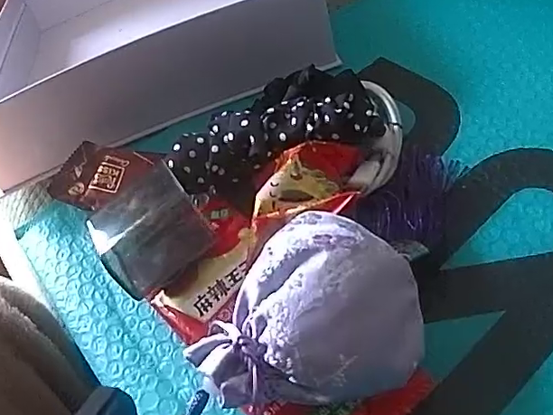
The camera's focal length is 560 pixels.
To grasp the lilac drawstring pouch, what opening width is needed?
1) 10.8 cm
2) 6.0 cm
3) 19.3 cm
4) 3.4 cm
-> 2
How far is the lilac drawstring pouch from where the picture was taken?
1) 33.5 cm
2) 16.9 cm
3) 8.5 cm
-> 2
